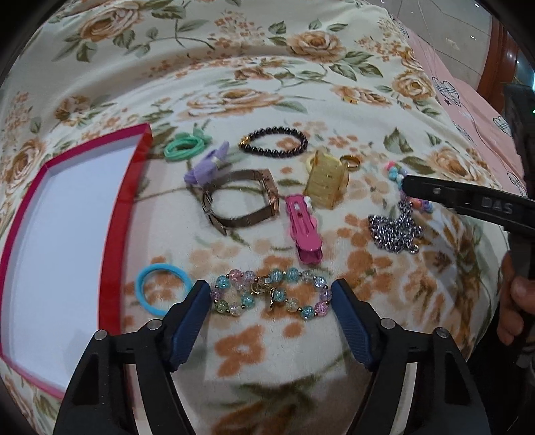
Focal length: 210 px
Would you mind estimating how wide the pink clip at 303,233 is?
Looks like 1.7 cm.
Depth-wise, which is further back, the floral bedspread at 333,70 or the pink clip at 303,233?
The floral bedspread is farther.
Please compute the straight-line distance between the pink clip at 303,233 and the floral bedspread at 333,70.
55.8 cm
